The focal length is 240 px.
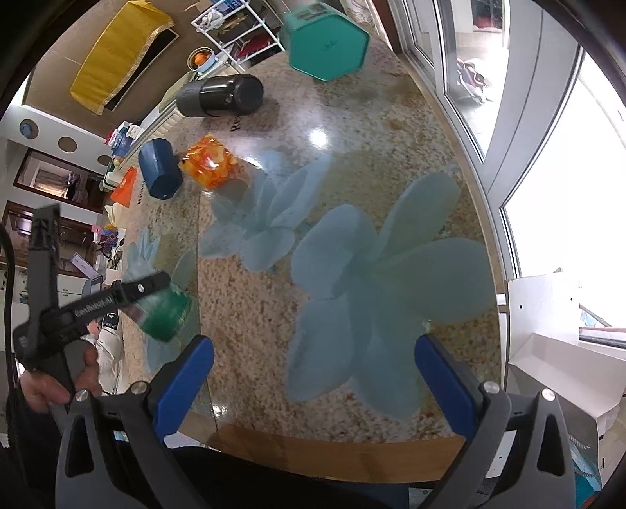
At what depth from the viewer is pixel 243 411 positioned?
0.771 ft

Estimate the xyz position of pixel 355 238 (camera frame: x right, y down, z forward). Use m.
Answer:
(0.035, -0.025, 0.210)

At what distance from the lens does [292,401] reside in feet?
0.698

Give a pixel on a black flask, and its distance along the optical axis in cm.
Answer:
[219,95], 25.3 cm

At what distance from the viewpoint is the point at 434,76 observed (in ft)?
2.666

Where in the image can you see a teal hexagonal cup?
(326, 45)

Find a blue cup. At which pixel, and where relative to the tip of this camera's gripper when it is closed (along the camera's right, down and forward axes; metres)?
(157, 171), offset (-0.255, -0.190, 0.174)

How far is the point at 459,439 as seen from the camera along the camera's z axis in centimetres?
14.2

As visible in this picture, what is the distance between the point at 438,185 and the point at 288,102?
0.749ft

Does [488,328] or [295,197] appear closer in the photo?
[488,328]

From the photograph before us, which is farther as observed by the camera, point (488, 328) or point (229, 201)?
point (229, 201)

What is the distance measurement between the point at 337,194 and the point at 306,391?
0.627 feet

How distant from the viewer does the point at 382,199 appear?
0.204 metres

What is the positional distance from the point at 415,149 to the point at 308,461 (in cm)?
33.6

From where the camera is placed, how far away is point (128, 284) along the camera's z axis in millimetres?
152

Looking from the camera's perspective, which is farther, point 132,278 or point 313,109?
point 313,109

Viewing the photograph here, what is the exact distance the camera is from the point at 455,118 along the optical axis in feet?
2.547

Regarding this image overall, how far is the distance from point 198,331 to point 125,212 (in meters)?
1.137

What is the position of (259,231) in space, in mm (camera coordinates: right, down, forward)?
(-61, -39, 255)

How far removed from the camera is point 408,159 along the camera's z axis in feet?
0.650
